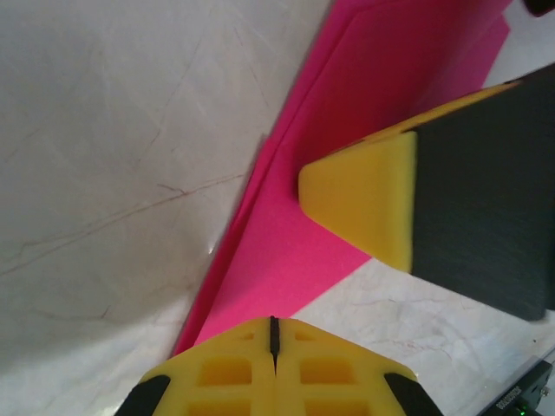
Question: Looking at this photo, what's the depth of the surface at <191, 81>? Use inches. Leave out the unit.
Answer: 3.3

Question: Please tell me the depth of the surface at <434, 392> as seen from the camera. Use inches. Leave out the unit.
Answer: 9.5

Question: camera-to-surface at <488, 334> minus camera-to-surface at <179, 367>? Use inches. Leave out the unit.
Answer: 7.9

Question: how about the surface at <53, 321>, is it farther than 4.4 inches from the camera
(yes/no)
Answer: No.

Question: Quick one: depth of the surface at <75, 225>? Use inches. Leave out the unit.
Answer: 3.2

Question: Depth to the surface at <127, 95>, please. Use inches. Leave out the unit.
Answer: 3.1

Question: Using depth, how far is the surface at <434, 392> from the surface at <179, 367>? Use inches. Leave out the unit.
Answer: 9.5

Question: How much distance lies between the surface at <53, 321> and the surface at <191, 81>, point to point? Use inches. Leave out the unit.
Answer: 2.7

